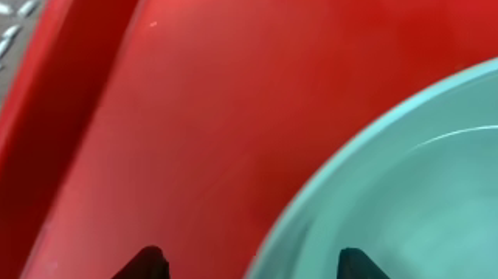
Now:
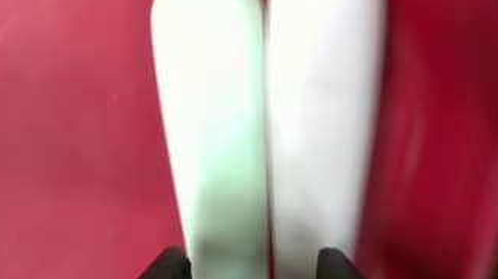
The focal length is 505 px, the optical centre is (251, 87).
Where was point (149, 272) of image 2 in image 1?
on the gripper
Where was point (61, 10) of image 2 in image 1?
out of view
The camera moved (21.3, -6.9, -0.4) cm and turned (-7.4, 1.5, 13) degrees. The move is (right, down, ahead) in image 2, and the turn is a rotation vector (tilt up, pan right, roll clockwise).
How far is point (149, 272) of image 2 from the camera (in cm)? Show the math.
In image 1: it moves with the camera, so can't triangulate
Depth by eye: about 8.0 cm
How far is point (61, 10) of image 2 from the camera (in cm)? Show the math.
In image 1: out of view, so can't triangulate
Depth by eye: about 10.6 cm
